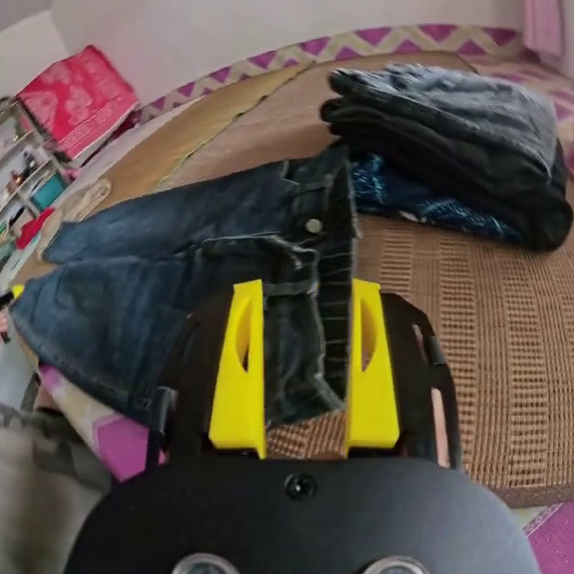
Query: Estimate the distance between the camera and the spot at pixel (x=274, y=84).
A) 6.2 feet
B) 9.7 feet
C) 3.9 feet
D) 2.5 feet
Result: C)
Query: What's the depth to the spot at pixel (x=118, y=89)?
A) 6.6 feet
B) 4.1 feet
Result: A)
Query: Distance of the spot at pixel (x=407, y=247) from the lens?
A) 1.0 feet
B) 0.5 feet
Result: A)
Query: How far is the spot at pixel (x=184, y=106) from the spot at pixel (x=242, y=76)?
A) 1.9 feet
B) 3.2 feet
C) 1.1 feet
Result: A)
Query: Check the photo: how much farther is the spot at pixel (x=242, y=76) than the spot at pixel (x=249, y=502)?
A) 3.1 feet
B) 5.5 feet
C) 17.3 feet
D) 9.8 feet
Result: B)
Query: From this vantage point, how far off is the spot at pixel (x=184, y=106)?
A) 6.2 feet
B) 12.5 feet
Result: A)
Query: Distance, the spot at pixel (x=274, y=84) to the spot at pixel (x=407, y=247)?
A) 6.7 feet
B) 9.7 feet
C) 4.6 feet
Result: C)
